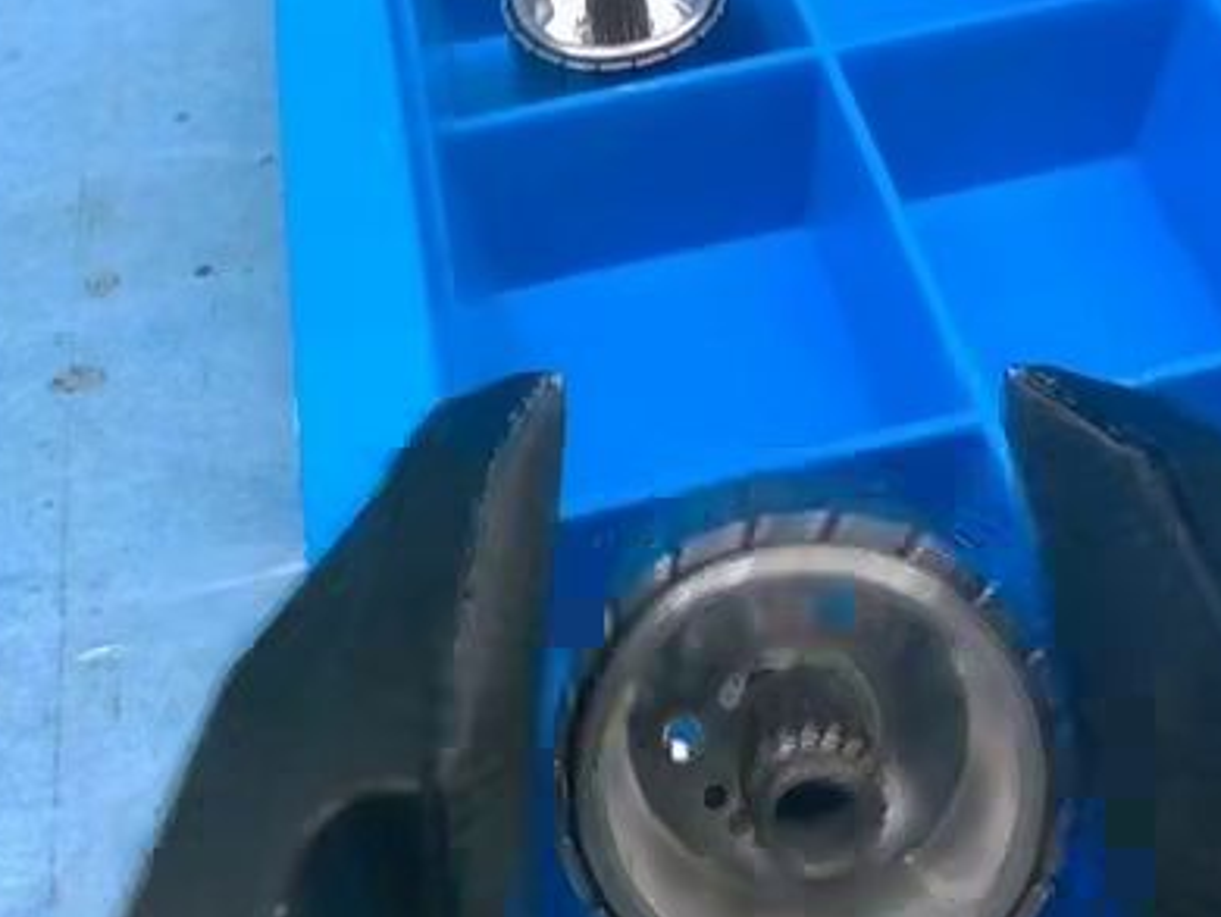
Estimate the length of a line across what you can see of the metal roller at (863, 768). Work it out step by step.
True size: about 3.6 cm
Endpoints: (565, 768), (1053, 768)
Size in the image = 1053 - 565 = 488 px
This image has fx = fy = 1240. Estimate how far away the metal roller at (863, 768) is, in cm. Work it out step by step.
Distance = focal length * true size / size in the image = 1240 * 3.6 / 488 = 9.1 cm
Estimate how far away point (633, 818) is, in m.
0.09
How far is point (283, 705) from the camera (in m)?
0.07
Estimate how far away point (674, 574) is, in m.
0.09
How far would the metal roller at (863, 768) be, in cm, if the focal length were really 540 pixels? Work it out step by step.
Distance = focal length * true size / size in the image = 540 * 3.6 / 488 = 4.0 cm
